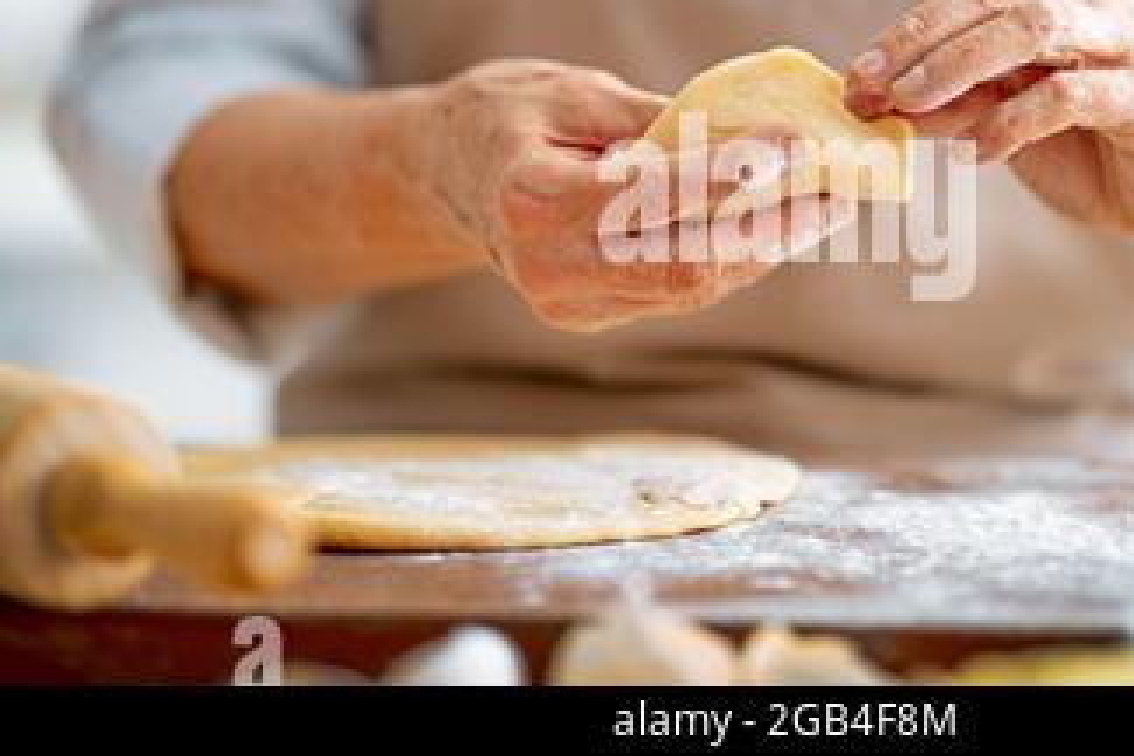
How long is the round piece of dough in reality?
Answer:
27 cm.
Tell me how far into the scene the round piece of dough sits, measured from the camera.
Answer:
181 cm.
